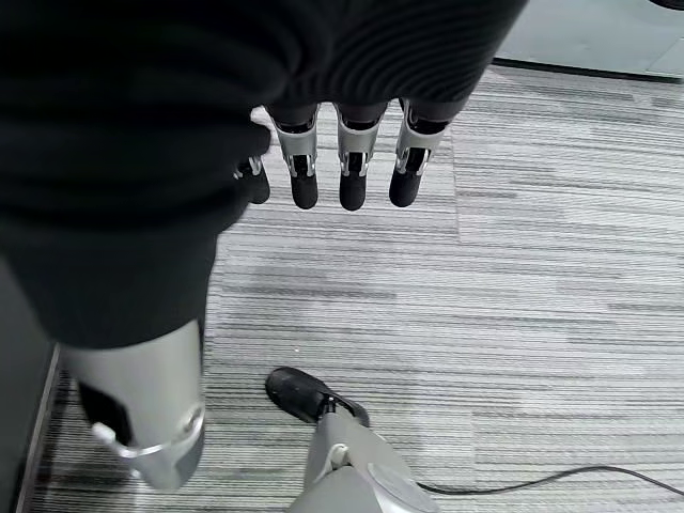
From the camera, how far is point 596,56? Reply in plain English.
It's about 739 millimetres away.

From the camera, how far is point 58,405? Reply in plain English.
It's about 552 millimetres away.

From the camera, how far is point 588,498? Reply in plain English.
It's about 542 millimetres away.

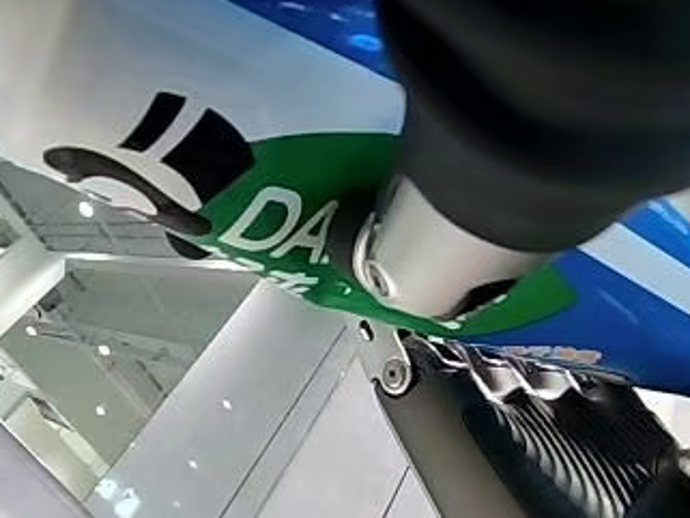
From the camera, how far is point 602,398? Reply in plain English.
It's about 177 millimetres away.

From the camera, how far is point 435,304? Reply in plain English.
It's about 118 millimetres away.

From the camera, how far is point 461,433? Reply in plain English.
It's about 169 millimetres away.

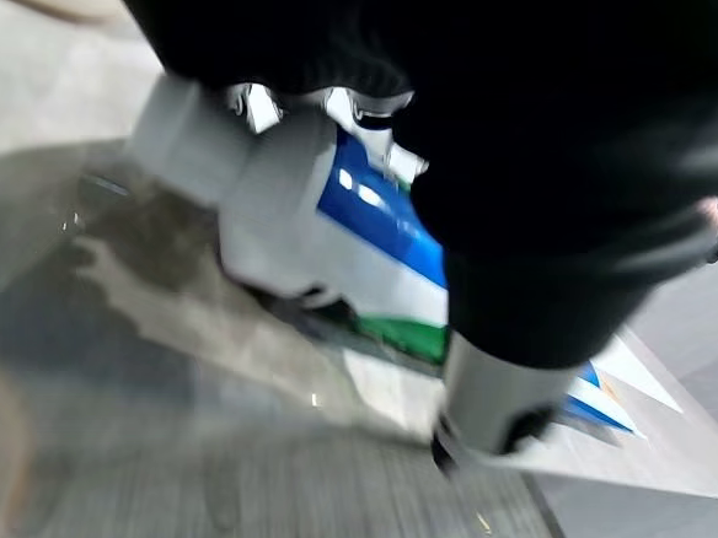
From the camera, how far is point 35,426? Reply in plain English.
It's about 111 millimetres away.

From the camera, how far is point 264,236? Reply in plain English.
It's about 122 millimetres away.

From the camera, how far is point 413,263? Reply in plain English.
It's about 145 millimetres away.

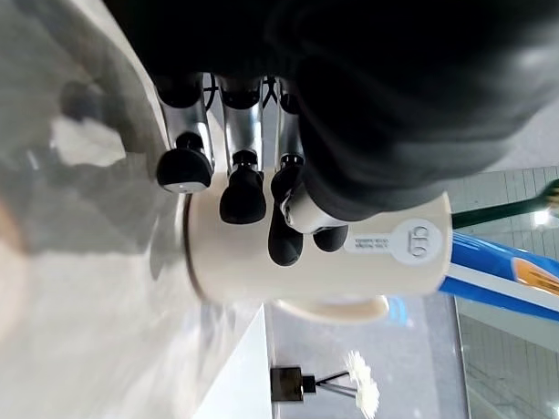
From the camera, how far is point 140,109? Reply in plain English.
It's about 122 millimetres away.

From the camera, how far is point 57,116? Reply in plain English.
It's about 81 millimetres away.

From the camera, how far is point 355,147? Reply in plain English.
It's about 59 millimetres away.

